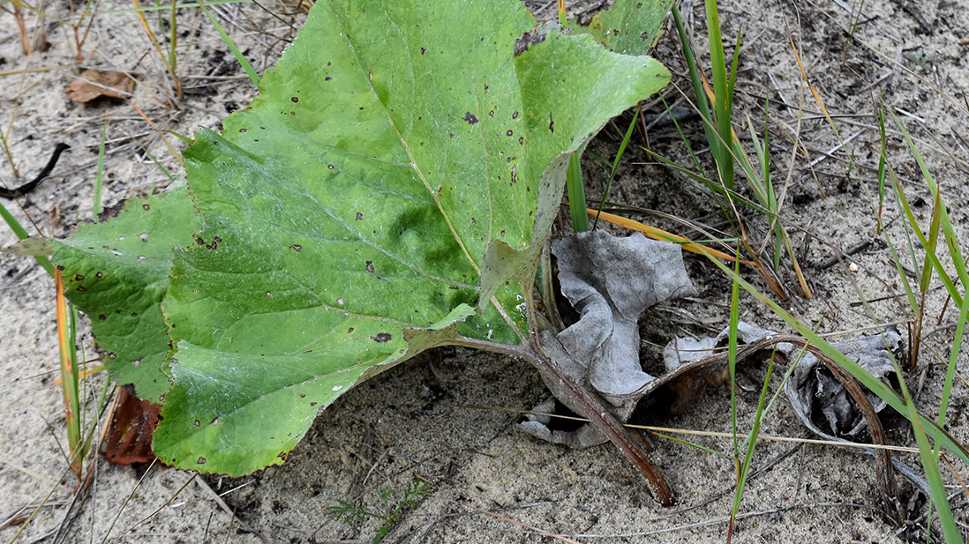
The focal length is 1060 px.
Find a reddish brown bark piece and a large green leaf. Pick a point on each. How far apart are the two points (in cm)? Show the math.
Reddish brown bark piece: at (130, 429), depth ≈ 37.2 cm
Large green leaf: at (373, 204), depth ≈ 35.3 cm
Gap in the image plane ≈ 11.6 cm
Depth gap = 37.2 - 35.3 = 1.9 cm
Straight-line distance = √(gap in the image plane² + depth gap²) = √(11.6² + 1.9²) = 11.8 cm
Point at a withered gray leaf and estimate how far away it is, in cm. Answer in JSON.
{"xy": [608, 316], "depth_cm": 35.0}
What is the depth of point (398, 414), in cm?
37.0
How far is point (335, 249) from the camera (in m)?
0.344
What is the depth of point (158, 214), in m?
0.373
